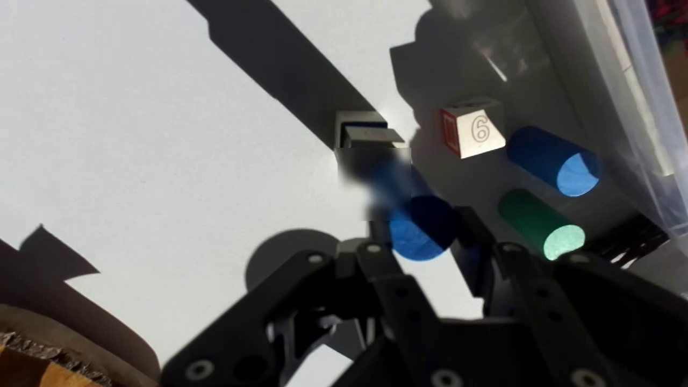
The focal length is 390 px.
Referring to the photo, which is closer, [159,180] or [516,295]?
[516,295]

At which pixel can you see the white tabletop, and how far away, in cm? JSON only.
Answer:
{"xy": [135, 135], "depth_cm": 25.1}

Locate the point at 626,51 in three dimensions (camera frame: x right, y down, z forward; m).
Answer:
(0.137, -0.070, 0.193)

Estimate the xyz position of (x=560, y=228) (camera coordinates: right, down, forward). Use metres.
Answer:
(0.136, 0.021, 0.250)

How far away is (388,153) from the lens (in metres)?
0.203

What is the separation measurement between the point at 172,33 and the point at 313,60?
0.272 ft

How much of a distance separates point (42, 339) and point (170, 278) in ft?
0.266

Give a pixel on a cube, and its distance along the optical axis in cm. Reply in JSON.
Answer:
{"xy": [478, 132], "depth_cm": 24.8}

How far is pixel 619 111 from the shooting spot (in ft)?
0.714

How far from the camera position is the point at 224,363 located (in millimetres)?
81

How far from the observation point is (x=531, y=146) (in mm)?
264

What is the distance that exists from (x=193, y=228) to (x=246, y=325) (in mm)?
210

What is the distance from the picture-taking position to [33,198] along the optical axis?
0.259 metres

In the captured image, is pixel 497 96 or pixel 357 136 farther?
pixel 497 96

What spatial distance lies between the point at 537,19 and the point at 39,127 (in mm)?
316

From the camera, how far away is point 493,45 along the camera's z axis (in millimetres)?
257

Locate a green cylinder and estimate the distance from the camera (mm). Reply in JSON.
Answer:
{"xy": [540, 222], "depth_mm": 263}

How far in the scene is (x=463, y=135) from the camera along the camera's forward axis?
0.814ft

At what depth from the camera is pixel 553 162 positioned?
0.787ft

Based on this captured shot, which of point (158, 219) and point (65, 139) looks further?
point (158, 219)

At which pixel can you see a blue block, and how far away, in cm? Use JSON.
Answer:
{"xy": [413, 246], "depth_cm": 16.0}
